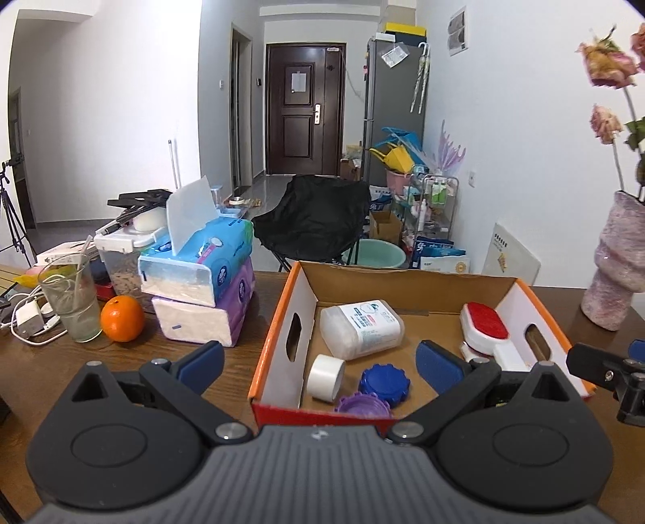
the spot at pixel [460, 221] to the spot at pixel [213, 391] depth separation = 1.51 m.
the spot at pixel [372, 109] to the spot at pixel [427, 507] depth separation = 2.53 m.
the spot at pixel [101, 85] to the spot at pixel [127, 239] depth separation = 1.63 m.
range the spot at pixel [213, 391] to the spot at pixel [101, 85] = 3.28 m.
